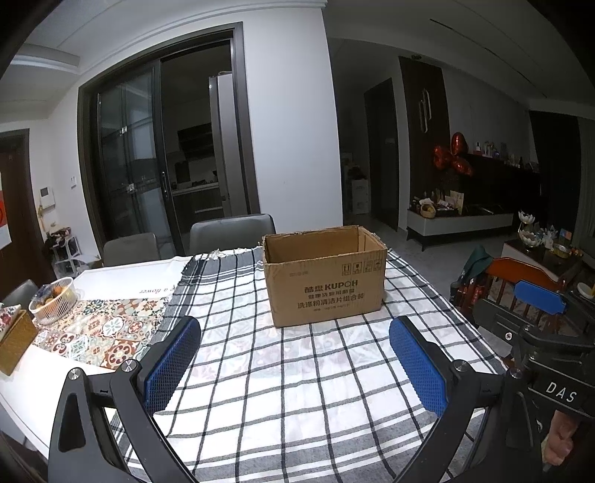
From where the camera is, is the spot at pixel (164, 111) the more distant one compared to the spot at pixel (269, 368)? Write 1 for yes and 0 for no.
1

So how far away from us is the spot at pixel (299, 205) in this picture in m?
1.60

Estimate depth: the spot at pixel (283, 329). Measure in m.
0.45

